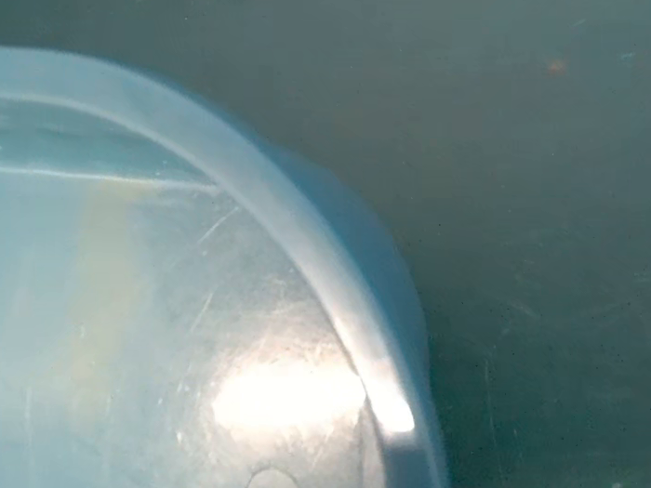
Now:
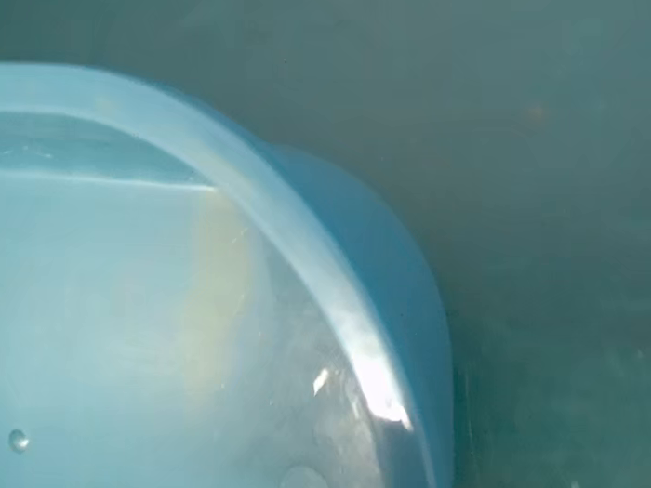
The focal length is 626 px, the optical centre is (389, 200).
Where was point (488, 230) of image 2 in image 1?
[506, 199]
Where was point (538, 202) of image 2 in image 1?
[562, 166]
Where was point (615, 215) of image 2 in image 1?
[649, 177]
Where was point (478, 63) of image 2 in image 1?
[489, 16]
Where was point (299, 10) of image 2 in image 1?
out of view
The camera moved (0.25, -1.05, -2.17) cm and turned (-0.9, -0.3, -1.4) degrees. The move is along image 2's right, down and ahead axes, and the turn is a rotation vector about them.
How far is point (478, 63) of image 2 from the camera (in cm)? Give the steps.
In image 1: (489, 16)
Lens distortion: small, but non-square pixels can throw off triangulation
Depth ≈ 20.1 cm
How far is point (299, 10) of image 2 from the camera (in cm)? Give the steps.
In image 1: out of view, so can't triangulate
Depth ≈ 21.4 cm
